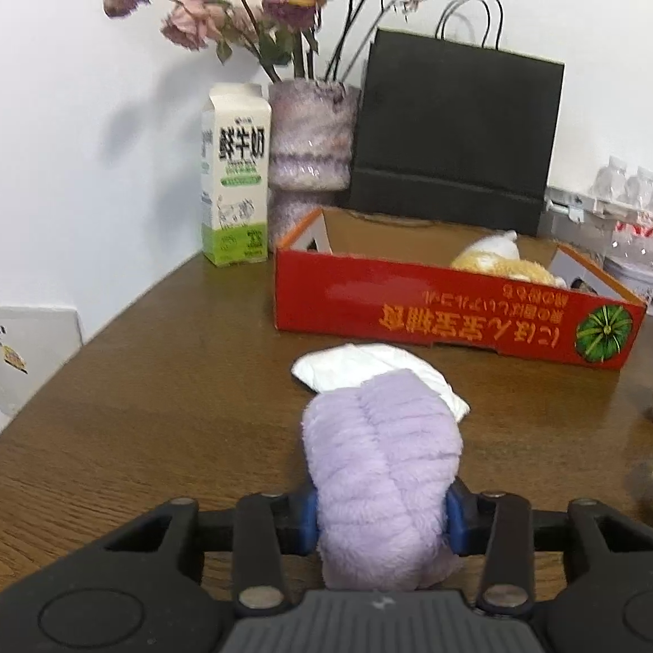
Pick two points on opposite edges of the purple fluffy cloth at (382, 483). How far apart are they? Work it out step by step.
Physical size ≈ 4.4 cm
Endpoints: (317, 493), (456, 472)
Apparent size = √((456 - 317)² + (493 - 472)²) = 141 px
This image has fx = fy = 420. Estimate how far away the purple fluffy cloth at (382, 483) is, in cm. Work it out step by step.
Depth = focal length · physical size / apparent size = 420 · 4.4 / 141 = 13.1 cm
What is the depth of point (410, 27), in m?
0.465
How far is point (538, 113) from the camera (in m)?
0.435
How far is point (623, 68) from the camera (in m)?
0.472
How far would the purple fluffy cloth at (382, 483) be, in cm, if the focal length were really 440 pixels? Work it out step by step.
Depth = focal length · physical size / apparent size = 440 · 4.4 / 141 = 13.7 cm
